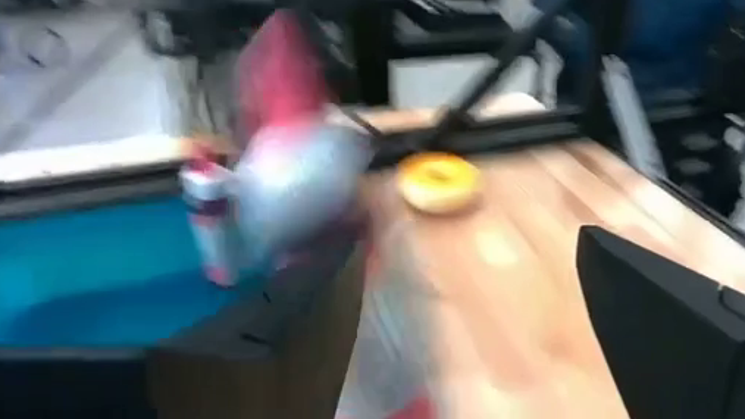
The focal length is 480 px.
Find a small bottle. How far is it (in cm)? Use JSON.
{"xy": [203, 175], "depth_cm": 34.6}
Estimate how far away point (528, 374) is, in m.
0.313
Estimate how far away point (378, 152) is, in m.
0.545
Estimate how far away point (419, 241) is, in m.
0.437
